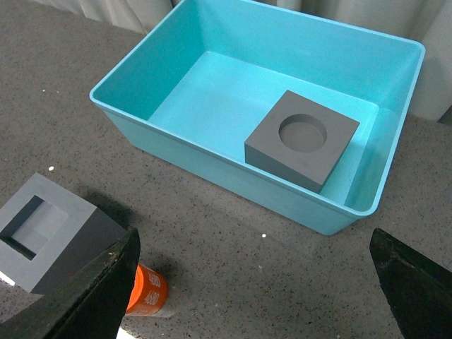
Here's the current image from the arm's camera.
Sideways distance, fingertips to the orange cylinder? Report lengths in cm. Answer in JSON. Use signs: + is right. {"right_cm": -7.7}
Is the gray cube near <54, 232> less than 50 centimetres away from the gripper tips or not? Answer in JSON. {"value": true}
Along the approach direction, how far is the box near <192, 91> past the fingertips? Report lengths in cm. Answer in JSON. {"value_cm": 37.3}
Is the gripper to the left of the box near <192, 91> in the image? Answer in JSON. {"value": false}
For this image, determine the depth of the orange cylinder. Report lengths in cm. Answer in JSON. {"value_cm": 25.1}
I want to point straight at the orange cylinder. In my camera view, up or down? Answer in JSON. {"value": "down"}
